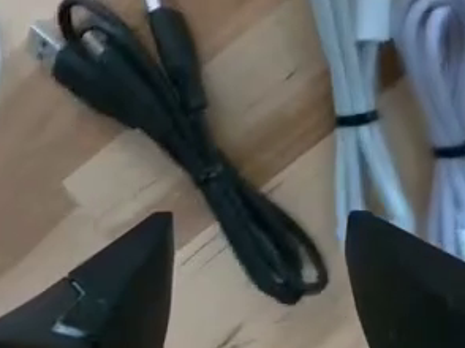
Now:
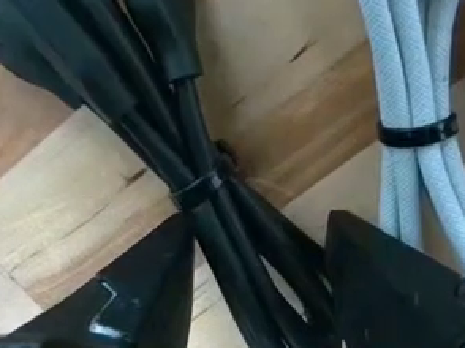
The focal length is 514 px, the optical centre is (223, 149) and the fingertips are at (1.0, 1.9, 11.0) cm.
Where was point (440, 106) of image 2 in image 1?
[369, 103]
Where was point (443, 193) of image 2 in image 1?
[373, 157]
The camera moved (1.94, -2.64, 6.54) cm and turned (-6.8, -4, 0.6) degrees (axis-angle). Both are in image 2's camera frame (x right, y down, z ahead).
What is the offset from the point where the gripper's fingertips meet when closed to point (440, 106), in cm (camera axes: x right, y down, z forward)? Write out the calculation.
Match in image 1: (369, 103)
Lens distortion: small
Without the rotation = (369, 103) rotated by (6.8, 4, -0.6) degrees = (411, 37)
Shift in y = 37 - 106 = -69 px
Pixels from centre = 37 - 149 = -112 px
Depth = (focal length * move down - pixels from centre * move ahead) / shift = (514 * (-2.64) - (-112) * 6.54) / (-69) = (-1356.96 - (-732.48)) / (-69) = -624.48 / (-69) = 9.1 cm
Right of the camera = (x - centre x) * depth / focal length = (440 - 223) * 9.1 / 514 = 3.8 cm
Down from the camera = (y - centre y) * depth / focal length = (106 - 149) * 9.1 / 514 = -0.8 cm
Offset = (right, down, depth) - fingertips = (3.8, -0.8, 9.1) - (1.0, 1.9, 11.0) = (2.8, -2.7, -1.9) cm
Between the fingers? no
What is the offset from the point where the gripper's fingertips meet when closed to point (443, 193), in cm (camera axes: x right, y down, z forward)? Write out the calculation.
Match in image 1: (373, 157)
Lens distortion: small
Without the rotation = (373, 157) rotated by (6.8, 4, -0.6) degrees = (414, 93)
Shift in y = 93 - 193 = -100 px
Pixels from centre = 93 - 149 = -56 px
Depth = (focal length * move down - pixels from centre * move ahead) / shift = (514 * (-2.64) - (-56) * 6.54) / (-100) = (-1356.96 - (-366.24)) / (-100) = -990.72 / (-100) = 9.9 cm
Right of the camera = (x - centre x) * depth / focal length = (443 - 223) * 9.9 / 514 = 4.2 cm
Down from the camera = (y - centre y) * depth / focal length = (193 - 149) * 9.9 / 514 = 0.8 cm
Offset = (right, down, depth) - fingertips = (4.2, 0.8, 9.9) - (1.0, 1.9, 11.0) = (3.2, -1.1, -1.1) cm
Between the fingers? maybe
